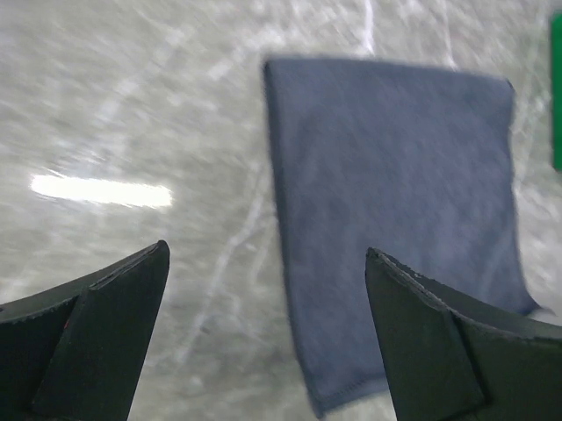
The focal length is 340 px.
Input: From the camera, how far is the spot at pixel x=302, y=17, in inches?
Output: 13.5 in
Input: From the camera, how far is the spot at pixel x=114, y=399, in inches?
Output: 4.0 in
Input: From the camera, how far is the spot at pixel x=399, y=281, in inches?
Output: 4.2 in
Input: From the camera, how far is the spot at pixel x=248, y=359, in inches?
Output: 11.7 in
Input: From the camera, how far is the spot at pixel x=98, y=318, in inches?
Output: 3.6 in
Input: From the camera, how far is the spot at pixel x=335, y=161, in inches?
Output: 13.3 in
